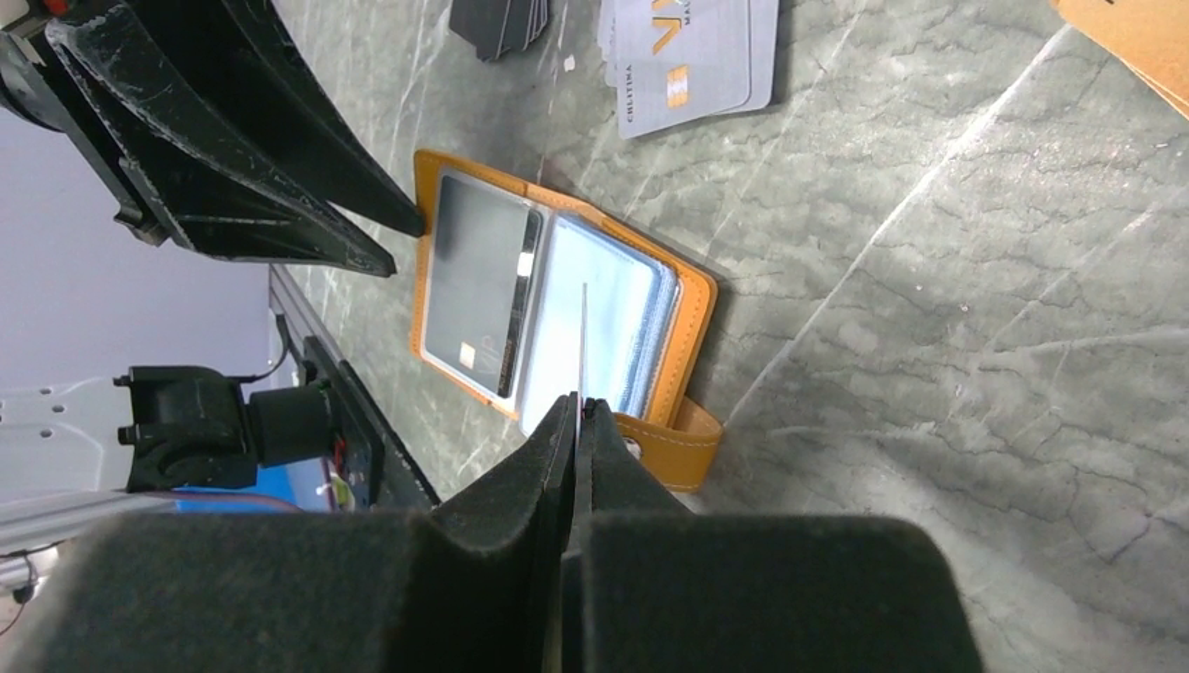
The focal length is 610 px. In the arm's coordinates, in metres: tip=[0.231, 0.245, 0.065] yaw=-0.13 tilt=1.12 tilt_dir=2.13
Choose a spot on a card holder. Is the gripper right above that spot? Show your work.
Card holder: at (675, 431)
Where the gripper would land: (733, 385)
Gap right in the picture ≈ -0.007 m
Gap up in the picture ≈ -0.013 m
Picture right, in the arm's axes = (cos(yaw), sin(yaw)) = (cos(-0.13), sin(-0.13)) = (0.992, -0.130)
Picture up, in the arm's axes = (-sin(yaw), cos(yaw)) = (0.130, 0.992)
Move = gap right × picture right + gap up × picture up = -0.007 × (0.992, -0.130) + (-0.013) × (0.130, 0.992) = (-0.009, -0.012) m
Goal = tip + move = (0.231, 0.245) + (-0.009, -0.012) = (0.222, 0.233) m
Length of the move = √((-0.009)² + (-0.012)²) = 0.015 m
Lined up (within 0.02 m)? 0.015 < 0.02, so yes
